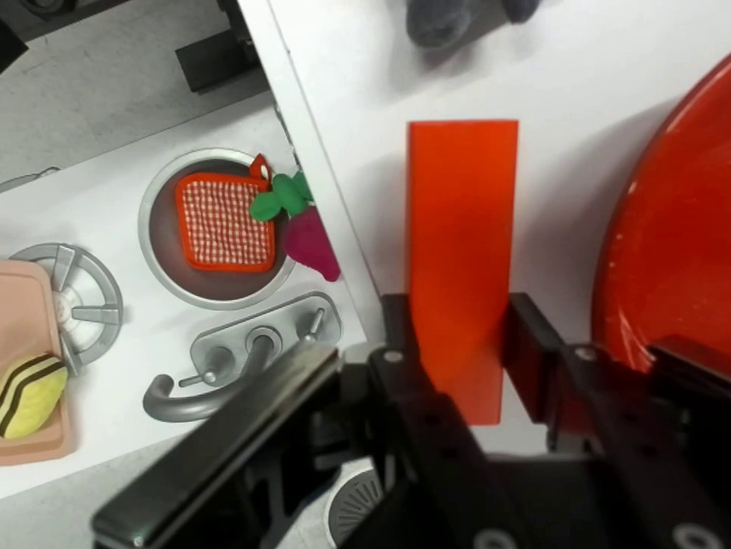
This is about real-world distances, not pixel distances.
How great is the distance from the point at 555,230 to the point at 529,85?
4.9 cm

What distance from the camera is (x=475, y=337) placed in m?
0.159

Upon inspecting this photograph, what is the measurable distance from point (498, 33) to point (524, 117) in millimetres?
28

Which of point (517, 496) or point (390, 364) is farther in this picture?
point (390, 364)

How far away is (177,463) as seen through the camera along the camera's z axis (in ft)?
0.302

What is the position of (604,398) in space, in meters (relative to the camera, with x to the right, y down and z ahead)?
(0.045, 0.023, 0.105)

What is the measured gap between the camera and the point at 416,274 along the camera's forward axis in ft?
0.506

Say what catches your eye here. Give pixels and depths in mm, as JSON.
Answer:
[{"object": "block", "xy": [462, 198], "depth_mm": 148}, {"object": "toy sink", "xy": [154, 244], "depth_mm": 569}]

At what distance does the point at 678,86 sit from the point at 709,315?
0.249 feet

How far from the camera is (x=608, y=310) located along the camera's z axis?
0.156 meters

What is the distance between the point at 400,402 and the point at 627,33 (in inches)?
5.81

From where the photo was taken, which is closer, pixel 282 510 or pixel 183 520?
pixel 183 520

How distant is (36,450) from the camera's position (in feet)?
1.921

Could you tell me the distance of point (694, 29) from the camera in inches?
7.02

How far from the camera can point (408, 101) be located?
18.2 centimetres

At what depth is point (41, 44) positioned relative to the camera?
0.908m

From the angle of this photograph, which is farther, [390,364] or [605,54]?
[605,54]

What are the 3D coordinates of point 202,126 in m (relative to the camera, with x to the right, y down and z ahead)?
(-0.160, -0.146, 0.549)
